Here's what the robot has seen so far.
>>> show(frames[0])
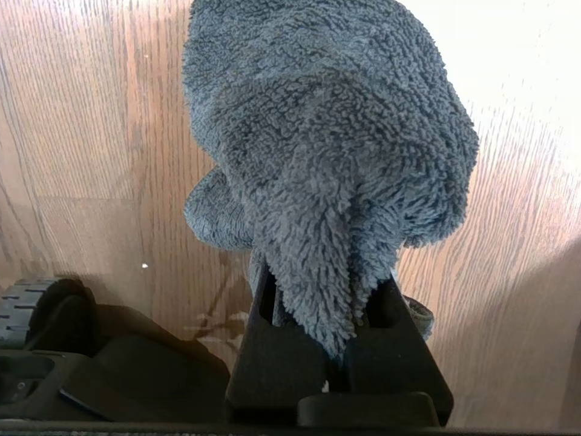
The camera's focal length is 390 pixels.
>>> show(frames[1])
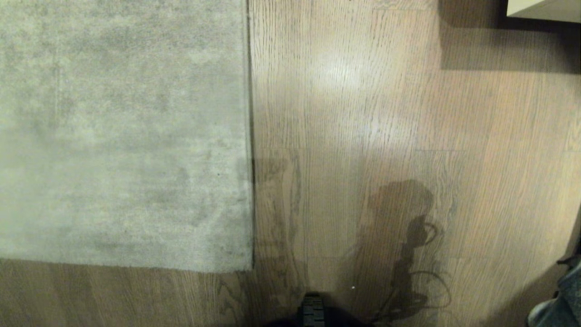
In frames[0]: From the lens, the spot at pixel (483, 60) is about 42.3 centimeters away.
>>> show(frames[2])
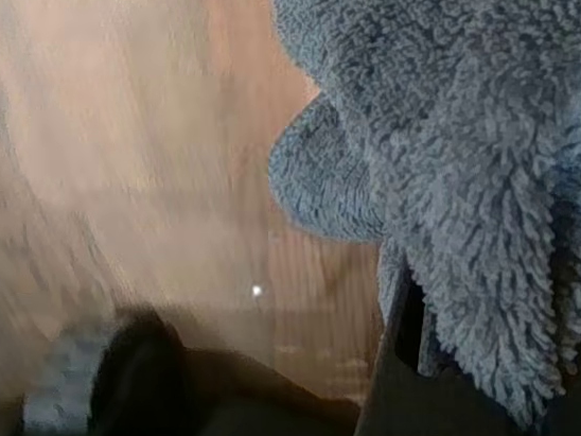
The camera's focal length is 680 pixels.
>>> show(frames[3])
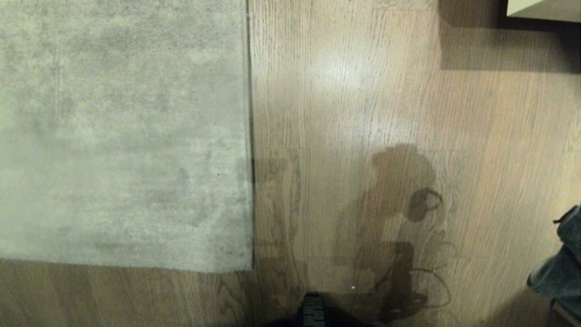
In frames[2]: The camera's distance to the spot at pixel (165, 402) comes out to 60.6 centimeters.
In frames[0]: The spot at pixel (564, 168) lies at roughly 47.3 centimeters from the camera.
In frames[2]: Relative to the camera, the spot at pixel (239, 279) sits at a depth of 59.1 centimeters.
